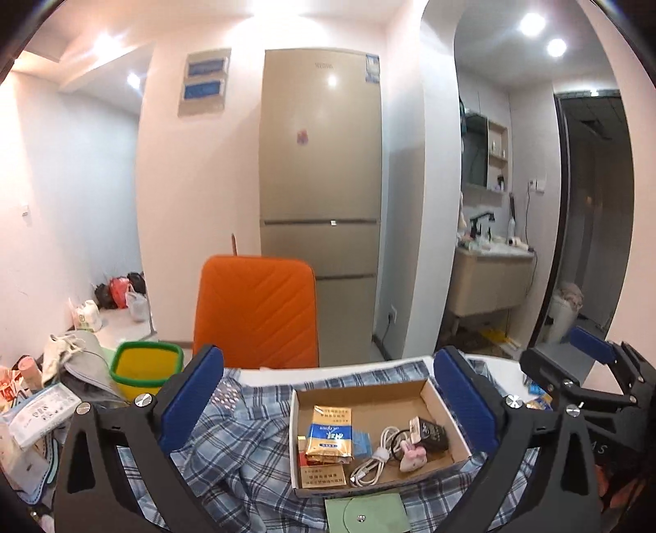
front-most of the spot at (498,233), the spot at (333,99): the spot at (333,99)
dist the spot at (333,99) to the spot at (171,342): 192 cm
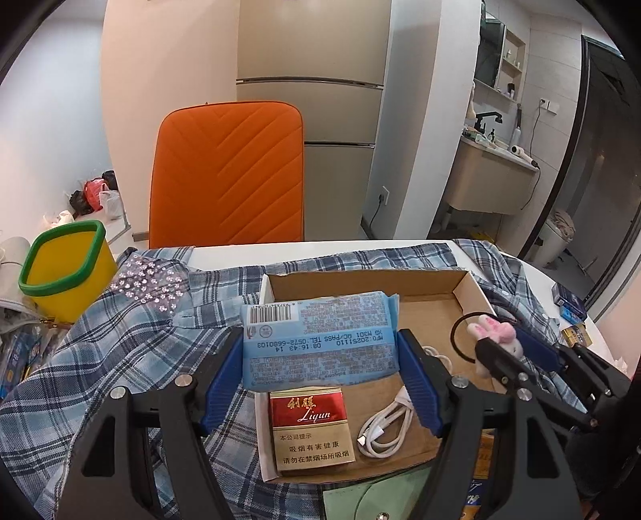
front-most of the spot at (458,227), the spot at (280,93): the spot at (280,93)
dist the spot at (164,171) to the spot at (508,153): 172 cm
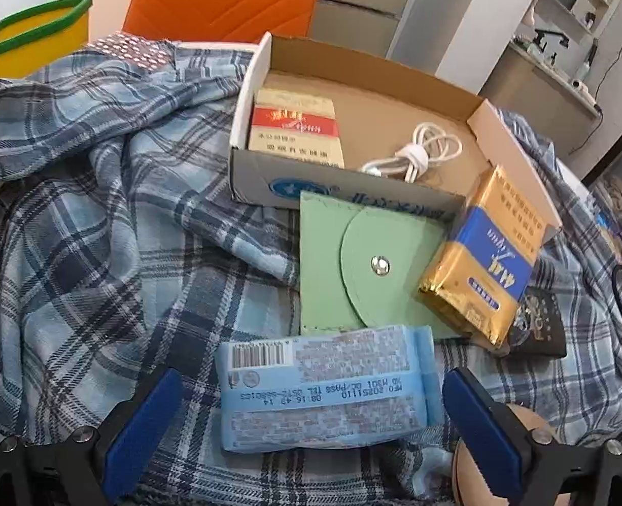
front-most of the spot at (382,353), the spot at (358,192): the spot at (382,353)
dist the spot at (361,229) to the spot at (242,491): 13 cm
